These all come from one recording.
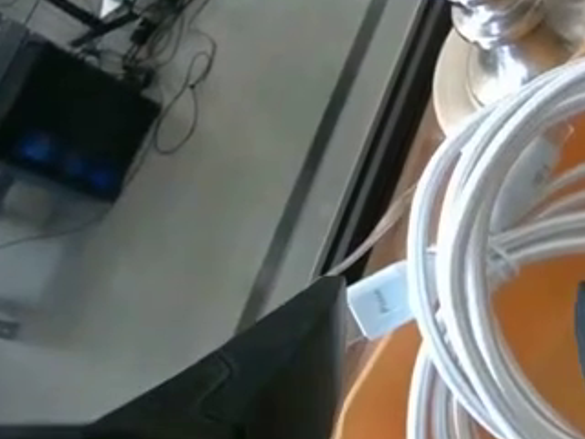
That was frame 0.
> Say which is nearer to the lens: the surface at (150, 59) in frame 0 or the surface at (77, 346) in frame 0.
The surface at (77, 346) in frame 0
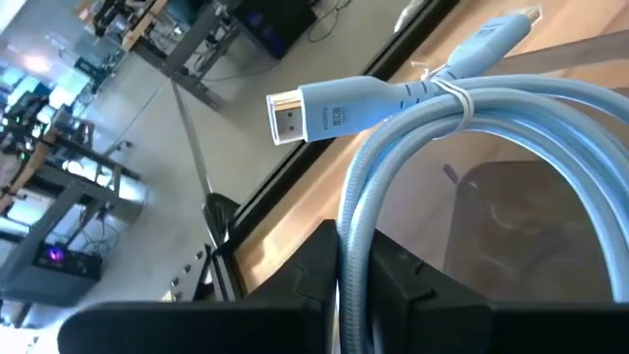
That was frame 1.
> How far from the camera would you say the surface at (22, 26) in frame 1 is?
3.56 meters
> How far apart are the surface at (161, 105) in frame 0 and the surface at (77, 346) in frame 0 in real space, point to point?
0.98 meters
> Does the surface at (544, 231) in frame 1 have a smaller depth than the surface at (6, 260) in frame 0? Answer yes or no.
Yes
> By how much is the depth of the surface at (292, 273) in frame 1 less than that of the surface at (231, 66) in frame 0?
2.22 meters
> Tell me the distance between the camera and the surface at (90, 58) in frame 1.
4.02 meters
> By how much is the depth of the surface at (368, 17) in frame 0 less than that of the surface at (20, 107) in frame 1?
0.97 meters
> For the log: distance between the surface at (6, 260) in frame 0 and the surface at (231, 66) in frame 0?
1.53 meters
